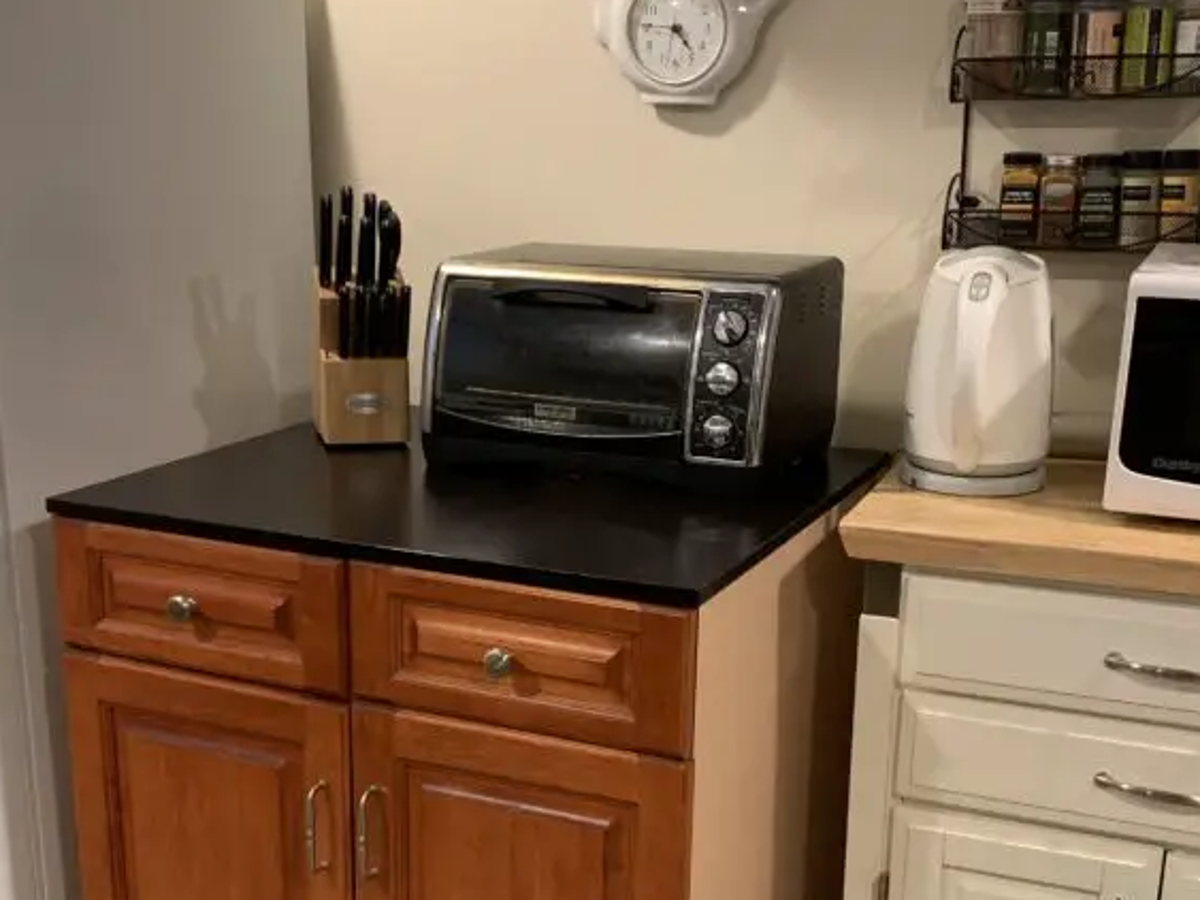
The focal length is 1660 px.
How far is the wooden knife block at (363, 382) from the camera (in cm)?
216.2
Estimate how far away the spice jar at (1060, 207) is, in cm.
199.5
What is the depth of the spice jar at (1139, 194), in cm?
196.9
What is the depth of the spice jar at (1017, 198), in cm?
201.0
